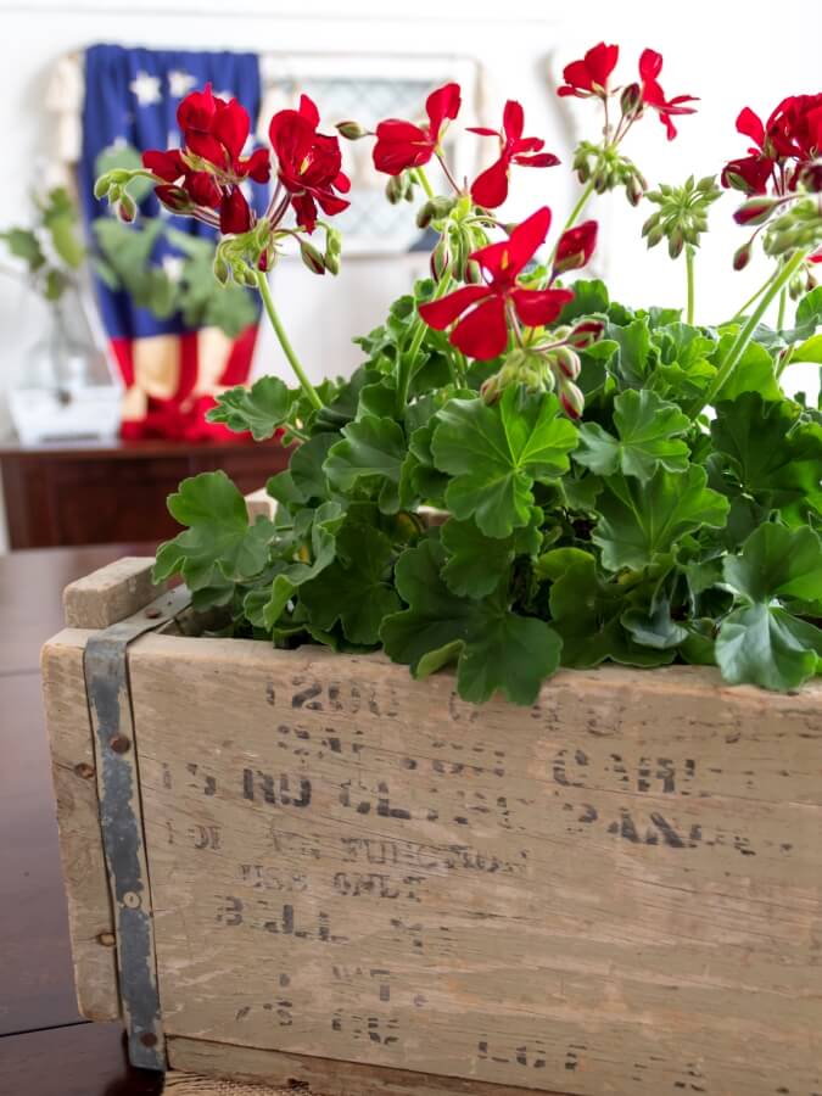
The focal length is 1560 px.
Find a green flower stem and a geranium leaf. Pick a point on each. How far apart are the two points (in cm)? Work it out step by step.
Green flower stem: pixel (753, 325), depth: about 72.1 cm
Geranium leaf: pixel (467, 633), depth: about 73.0 cm
Difference in the image plane: about 19.4 cm
Depth difference = 73.0 - 72.1 = 0.9 cm
Distance = sqrt(difference in the image plane^2 + depth difference^2) = sqrt(19.4^2 + 0.9^2) = 19.4 cm
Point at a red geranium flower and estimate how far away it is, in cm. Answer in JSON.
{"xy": [498, 294], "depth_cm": 65.6}
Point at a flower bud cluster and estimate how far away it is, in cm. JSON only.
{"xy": [680, 213], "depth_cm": 78.6}
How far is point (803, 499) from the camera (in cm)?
78.6
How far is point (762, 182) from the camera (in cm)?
77.1
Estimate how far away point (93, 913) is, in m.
0.779
